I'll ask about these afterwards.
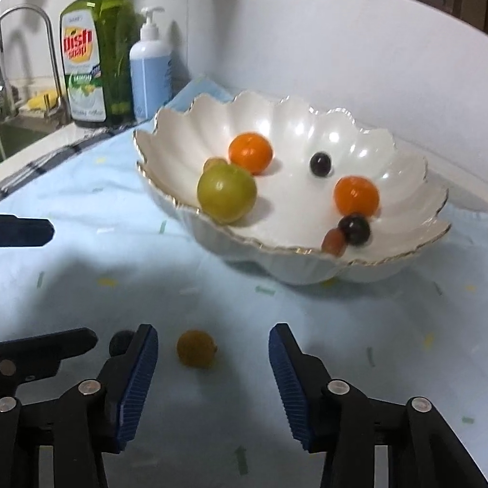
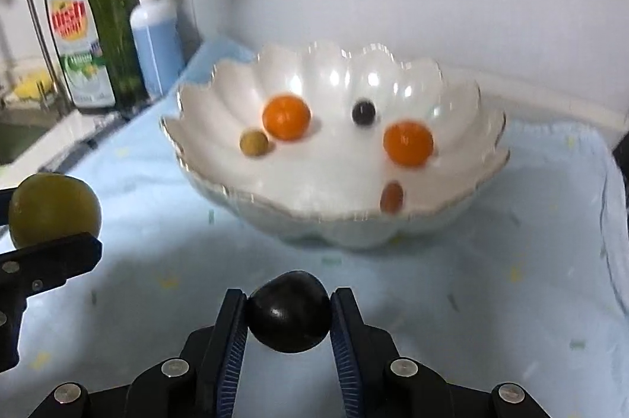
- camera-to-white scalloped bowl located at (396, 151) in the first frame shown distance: 266 millimetres.
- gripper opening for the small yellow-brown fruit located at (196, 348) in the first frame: 23 millimetres.
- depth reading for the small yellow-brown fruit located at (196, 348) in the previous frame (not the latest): 159 millimetres.
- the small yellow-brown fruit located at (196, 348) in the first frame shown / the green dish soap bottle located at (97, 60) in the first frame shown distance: 390 millimetres.
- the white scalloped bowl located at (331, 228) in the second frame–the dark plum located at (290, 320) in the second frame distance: 98 millimetres.
